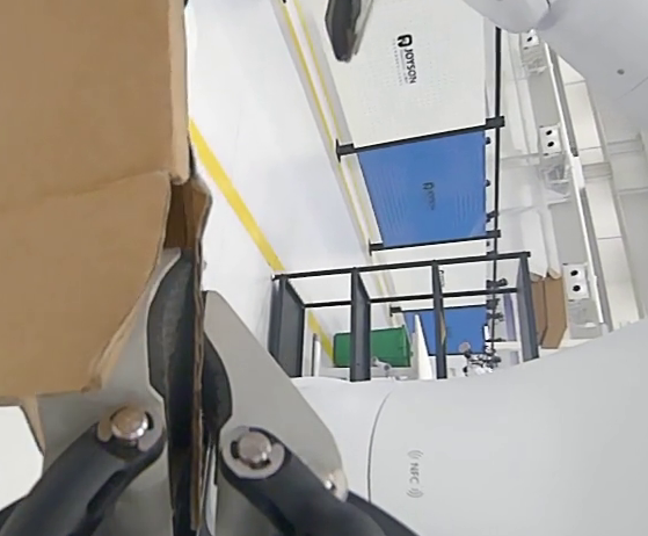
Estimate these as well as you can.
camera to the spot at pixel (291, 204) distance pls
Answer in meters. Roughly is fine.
3.0 m
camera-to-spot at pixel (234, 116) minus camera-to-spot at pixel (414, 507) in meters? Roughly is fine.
1.9 m
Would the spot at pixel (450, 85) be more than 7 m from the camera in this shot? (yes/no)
no
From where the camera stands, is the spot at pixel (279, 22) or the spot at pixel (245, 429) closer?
the spot at pixel (245, 429)
